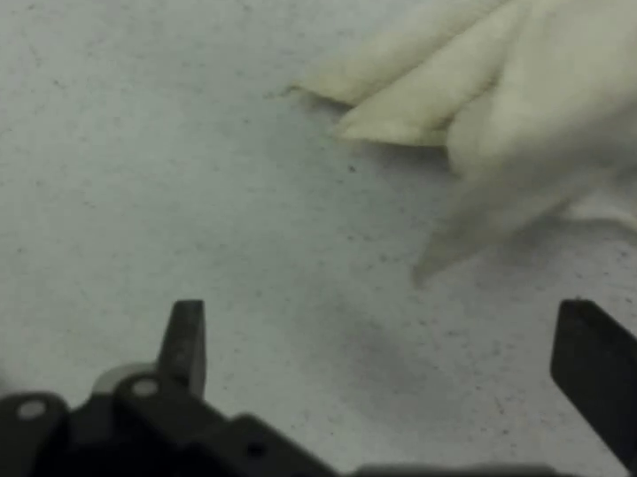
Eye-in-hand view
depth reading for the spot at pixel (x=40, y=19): 0.268m
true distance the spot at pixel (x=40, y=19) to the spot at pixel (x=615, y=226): 0.243m
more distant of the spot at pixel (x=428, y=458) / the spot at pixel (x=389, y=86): The spot at pixel (x=428, y=458)
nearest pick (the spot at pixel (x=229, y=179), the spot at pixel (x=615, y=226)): The spot at pixel (x=615, y=226)
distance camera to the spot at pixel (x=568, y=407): 0.292m
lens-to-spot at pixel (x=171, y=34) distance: 0.256m
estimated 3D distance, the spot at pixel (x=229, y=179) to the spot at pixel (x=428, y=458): 0.174m
